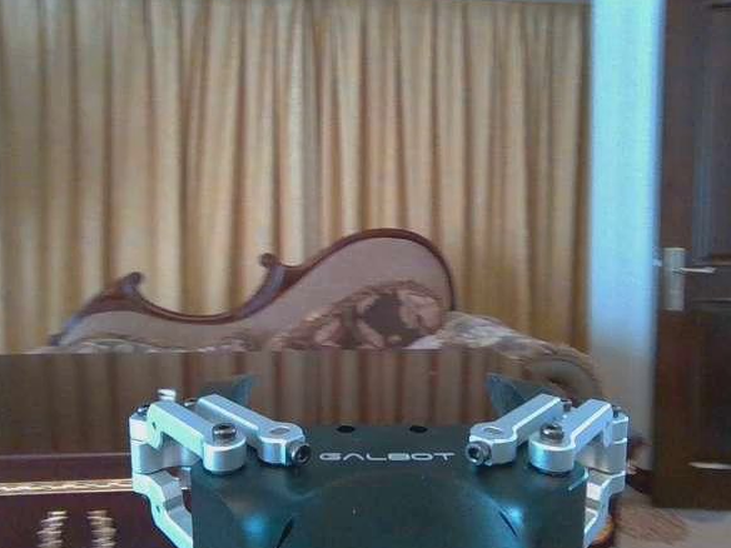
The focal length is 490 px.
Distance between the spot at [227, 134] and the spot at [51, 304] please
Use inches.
50.1 inches
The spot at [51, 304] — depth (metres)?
2.470 metres
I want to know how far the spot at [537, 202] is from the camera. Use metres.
2.807 metres
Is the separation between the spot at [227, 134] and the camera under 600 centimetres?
yes
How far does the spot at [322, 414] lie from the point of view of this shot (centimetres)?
58.6 centimetres
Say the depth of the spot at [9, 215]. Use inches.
94.6 inches
